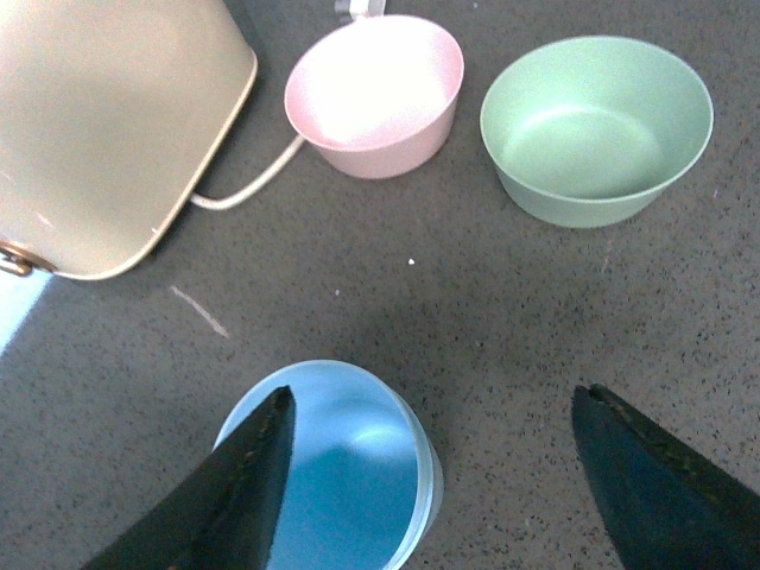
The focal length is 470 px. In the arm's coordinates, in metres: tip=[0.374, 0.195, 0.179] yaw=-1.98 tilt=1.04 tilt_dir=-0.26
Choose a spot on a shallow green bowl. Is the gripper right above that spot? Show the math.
Shallow green bowl: pixel (594, 130)
Where the gripper would land: (469, 481)
Offset right in the picture ≈ 0.093 m
Offset up in the picture ≈ 0.197 m
Picture right, in the arm's axes = (cos(yaw), sin(yaw)) = (cos(-1.98), sin(-1.98)) = (-0.398, -0.917)
Picture up, in the arm's axes = (-sin(yaw), cos(yaw)) = (0.917, -0.398)
Move = offset right · picture right + offset up · picture up = 0.093 · (-0.398, -0.917) + 0.197 · (0.917, -0.398) = (0.144, -0.164) m
Goal = tip + move = (0.374, 0.195) + (0.144, -0.164) = (0.518, 0.031) m
Distance to move = √(0.144² + (-0.164)²) = 0.218 m
Lined up (within 0.02 m)? 0.218 ≥ 0.02, so no
